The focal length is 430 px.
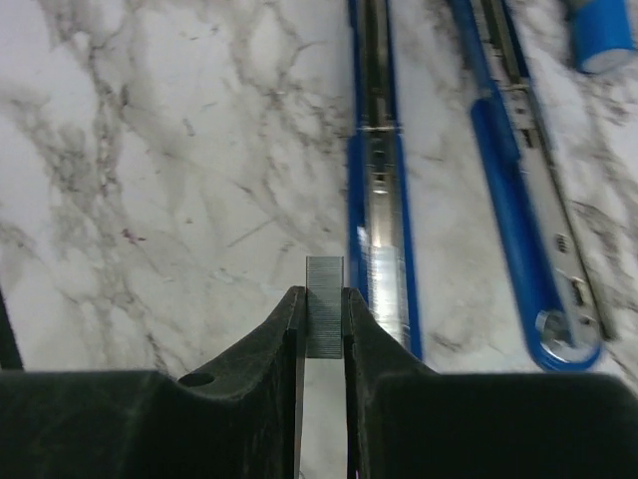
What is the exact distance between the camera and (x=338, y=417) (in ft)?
0.694

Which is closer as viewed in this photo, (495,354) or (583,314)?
(583,314)

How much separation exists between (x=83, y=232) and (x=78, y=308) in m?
0.043

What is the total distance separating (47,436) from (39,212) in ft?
0.865

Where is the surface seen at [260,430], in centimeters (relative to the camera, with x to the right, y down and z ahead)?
(-0.8, 2.6, 5.9)

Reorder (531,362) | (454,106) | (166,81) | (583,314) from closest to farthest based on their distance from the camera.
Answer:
(583,314) → (531,362) → (454,106) → (166,81)

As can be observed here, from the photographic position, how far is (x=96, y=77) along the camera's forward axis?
0.896ft

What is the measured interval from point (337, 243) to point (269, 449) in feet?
0.559

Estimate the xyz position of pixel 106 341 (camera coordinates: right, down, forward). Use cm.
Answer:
(-11.1, 5.4, 23.2)

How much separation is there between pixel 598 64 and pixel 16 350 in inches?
13.94

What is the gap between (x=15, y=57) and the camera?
28.2 cm

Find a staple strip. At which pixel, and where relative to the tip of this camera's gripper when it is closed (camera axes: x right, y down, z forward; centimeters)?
(325, 284), offset (-0.1, -0.4, 0.4)

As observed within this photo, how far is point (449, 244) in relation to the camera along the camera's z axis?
227mm

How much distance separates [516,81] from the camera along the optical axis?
220 millimetres

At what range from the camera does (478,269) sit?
22.2cm

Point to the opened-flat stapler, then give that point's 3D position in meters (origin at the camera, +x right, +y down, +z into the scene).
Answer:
(382,201), at (0.031, -0.019, 0.209)

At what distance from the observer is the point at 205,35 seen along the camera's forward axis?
10.76 inches

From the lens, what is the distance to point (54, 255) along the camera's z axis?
0.246 m

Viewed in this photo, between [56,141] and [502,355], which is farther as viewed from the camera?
[56,141]
